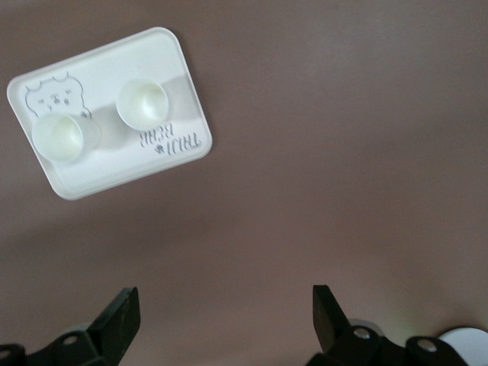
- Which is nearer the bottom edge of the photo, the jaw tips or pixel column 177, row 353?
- Pixel column 177, row 353.
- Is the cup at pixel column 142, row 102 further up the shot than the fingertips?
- Yes.
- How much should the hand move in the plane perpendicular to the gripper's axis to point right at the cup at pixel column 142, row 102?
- 16.4 centimeters to the left, then 16.0 centimeters up.
